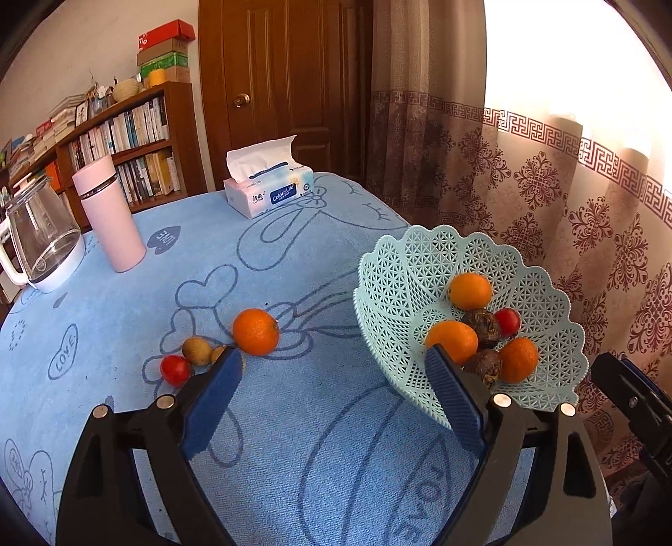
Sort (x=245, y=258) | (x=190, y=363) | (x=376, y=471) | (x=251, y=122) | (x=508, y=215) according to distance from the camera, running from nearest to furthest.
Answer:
(x=376, y=471) < (x=190, y=363) < (x=245, y=258) < (x=508, y=215) < (x=251, y=122)

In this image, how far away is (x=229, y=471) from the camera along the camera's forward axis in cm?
12.6

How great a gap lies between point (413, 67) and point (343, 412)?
90.8 cm

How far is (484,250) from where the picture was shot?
0.246 m

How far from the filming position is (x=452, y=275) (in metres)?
0.253

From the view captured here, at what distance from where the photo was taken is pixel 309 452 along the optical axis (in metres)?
0.142

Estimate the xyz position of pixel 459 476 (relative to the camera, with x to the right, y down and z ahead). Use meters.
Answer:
(0.084, 0.133, 0.118)

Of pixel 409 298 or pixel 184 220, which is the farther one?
pixel 184 220

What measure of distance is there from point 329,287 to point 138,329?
211 mm

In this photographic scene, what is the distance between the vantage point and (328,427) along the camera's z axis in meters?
0.156

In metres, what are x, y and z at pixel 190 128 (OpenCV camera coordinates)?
(-0.662, -0.686, 0.913)

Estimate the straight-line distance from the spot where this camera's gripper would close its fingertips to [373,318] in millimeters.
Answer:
66

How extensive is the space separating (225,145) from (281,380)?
1240 mm

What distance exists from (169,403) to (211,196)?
1.497 ft

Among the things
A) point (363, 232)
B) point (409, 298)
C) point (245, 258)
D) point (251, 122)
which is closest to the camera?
point (409, 298)

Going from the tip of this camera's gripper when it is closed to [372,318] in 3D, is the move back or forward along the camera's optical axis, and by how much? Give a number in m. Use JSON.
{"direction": "forward", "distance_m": 0.058}

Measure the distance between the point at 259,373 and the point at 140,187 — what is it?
1282 mm

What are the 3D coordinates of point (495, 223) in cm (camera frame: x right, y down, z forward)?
(39.8, -13.1, 53.6)

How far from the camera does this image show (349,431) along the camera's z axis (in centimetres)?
15.3

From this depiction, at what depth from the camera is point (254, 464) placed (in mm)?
132

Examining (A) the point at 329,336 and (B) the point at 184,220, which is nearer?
(A) the point at 329,336

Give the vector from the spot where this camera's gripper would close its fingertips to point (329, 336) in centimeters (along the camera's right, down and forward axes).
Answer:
(-0.4, 1.6, 8.6)

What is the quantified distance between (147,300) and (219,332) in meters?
0.116

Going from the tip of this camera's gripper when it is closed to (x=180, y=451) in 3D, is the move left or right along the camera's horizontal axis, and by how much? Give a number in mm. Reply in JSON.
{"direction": "left", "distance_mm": 40}

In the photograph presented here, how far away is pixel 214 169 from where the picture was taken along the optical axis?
113.3 centimetres

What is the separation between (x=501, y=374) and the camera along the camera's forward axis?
0.534 ft
